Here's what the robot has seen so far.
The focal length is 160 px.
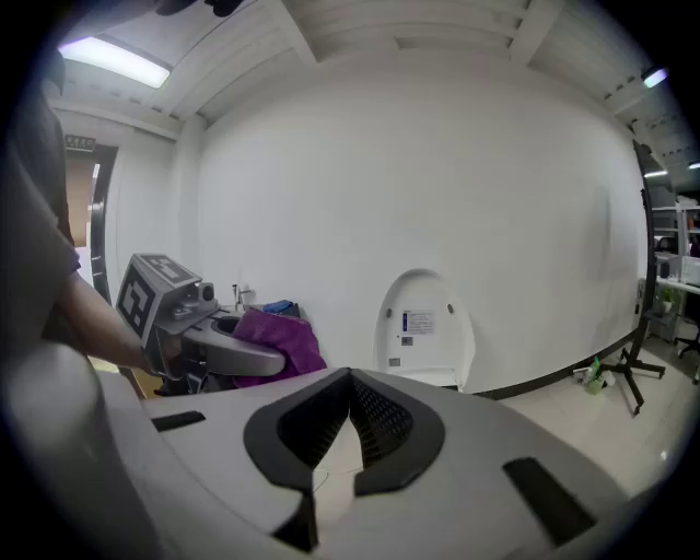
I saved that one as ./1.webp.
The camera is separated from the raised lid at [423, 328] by 66.2 cm.
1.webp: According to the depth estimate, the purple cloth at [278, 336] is 14.1 cm from the camera.
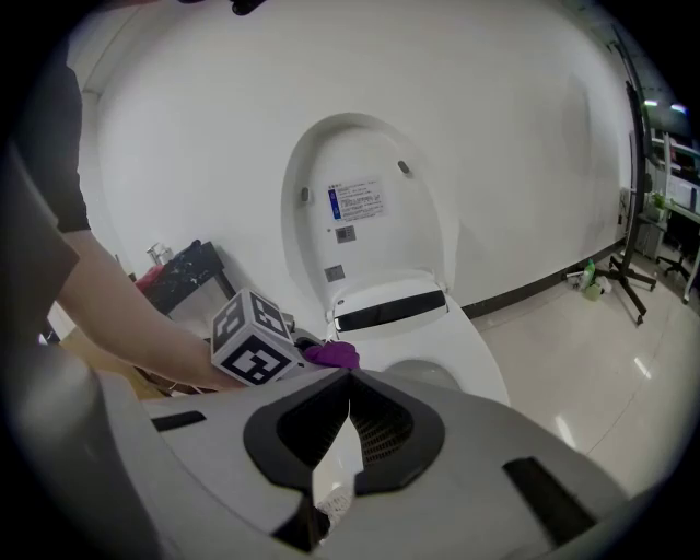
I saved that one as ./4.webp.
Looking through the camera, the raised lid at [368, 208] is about 41.8 cm away.
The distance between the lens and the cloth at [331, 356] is 23.0 cm.
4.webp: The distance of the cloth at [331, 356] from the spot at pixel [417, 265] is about 35.1 cm.
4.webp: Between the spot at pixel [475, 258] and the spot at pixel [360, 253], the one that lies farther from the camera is the spot at pixel [475, 258].
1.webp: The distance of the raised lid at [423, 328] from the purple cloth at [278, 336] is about 66.2 cm.
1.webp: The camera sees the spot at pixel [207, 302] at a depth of 15.9 cm.
